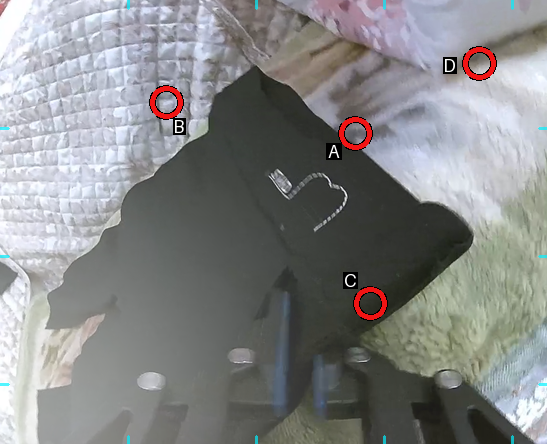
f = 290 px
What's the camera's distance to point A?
18.9 cm

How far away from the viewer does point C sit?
10.9 cm

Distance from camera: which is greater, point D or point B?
point B

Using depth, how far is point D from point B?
46.2 cm

